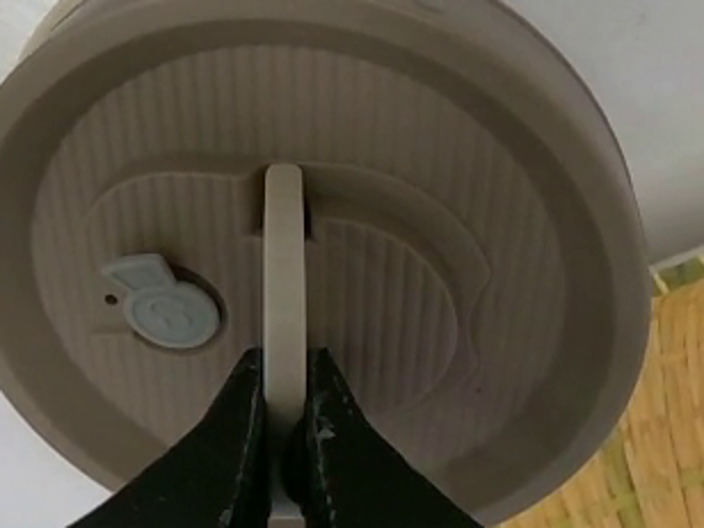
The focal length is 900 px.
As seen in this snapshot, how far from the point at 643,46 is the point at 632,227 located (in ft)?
0.331

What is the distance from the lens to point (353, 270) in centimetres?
14.1

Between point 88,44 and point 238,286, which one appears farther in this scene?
point 238,286

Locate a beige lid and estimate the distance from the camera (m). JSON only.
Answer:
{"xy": [296, 293], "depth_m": 0.124}

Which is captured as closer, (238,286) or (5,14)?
(238,286)

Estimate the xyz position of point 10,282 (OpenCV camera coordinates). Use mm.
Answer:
(-59, 3, 150)

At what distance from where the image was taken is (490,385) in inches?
6.02

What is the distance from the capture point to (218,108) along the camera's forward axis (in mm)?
131

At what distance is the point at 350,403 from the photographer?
4.62 inches

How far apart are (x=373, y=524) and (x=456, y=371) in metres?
0.073

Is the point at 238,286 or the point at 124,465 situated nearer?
the point at 238,286

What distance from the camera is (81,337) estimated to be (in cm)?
15.8

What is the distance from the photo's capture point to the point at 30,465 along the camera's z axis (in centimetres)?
28.8

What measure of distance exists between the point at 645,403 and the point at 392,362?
0.151 metres

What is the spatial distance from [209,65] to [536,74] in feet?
0.150

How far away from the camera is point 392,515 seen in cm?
8.3

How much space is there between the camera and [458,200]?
135 millimetres

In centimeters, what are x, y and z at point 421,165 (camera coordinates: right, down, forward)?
(1.0, -1.5, 13.3)
